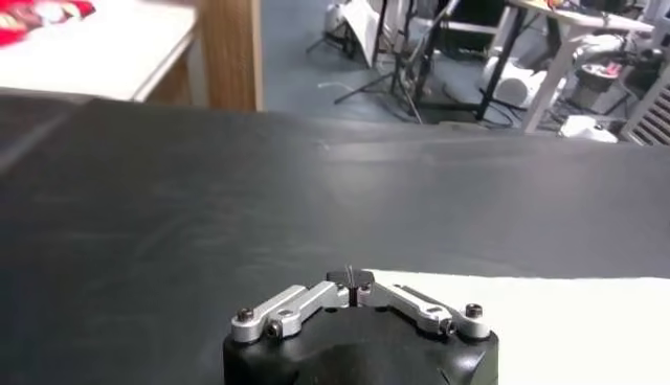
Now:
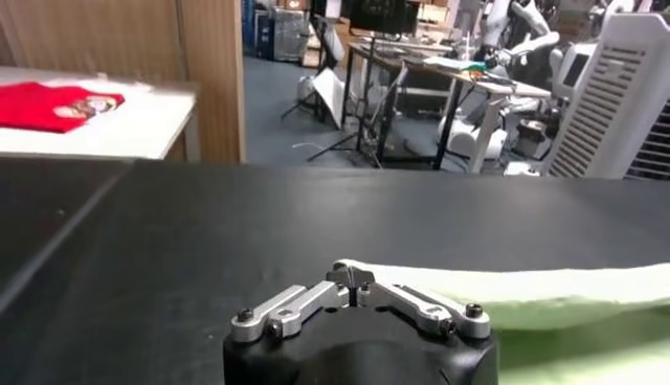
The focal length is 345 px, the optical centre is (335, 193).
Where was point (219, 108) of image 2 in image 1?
[229, 30]
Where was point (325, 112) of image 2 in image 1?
[355, 47]
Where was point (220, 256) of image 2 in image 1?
[196, 305]
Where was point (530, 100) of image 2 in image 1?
[612, 39]
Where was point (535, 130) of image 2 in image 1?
[600, 77]
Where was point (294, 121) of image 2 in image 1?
[320, 57]
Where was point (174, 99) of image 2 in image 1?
[165, 13]
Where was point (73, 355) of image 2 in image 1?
out of view
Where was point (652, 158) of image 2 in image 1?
out of view
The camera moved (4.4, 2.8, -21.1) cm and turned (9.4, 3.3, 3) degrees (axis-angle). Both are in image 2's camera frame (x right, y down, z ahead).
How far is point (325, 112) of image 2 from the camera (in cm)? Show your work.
In image 1: (355, 47)
Lens distortion: small
With the camera's turn undone = (355, 47) rotated by (-9.4, -3.3, -3) degrees = (329, 110)
Parallax in x = 329 - 325 = 4 px, too small to triangulate
Depth ≈ 354.3 cm
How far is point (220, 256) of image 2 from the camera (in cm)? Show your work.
In image 1: (196, 305)
Lens distortion: small
With the camera's turn undone = (196, 305) rotated by (-9.4, -3.3, -3) degrees = (169, 384)
Parallax in y = 384 - 256 = 128 px
Pixels from centre = 384 - 193 = 191 px
Depth = (focal length · move down - pixels from centre · move ahead) / parallax = (345 · 2.8 - 191 · (-21.1)) / 128 = (966 - (-4030.1)) / 128 = 4996.1 / 128 = 39.0 cm
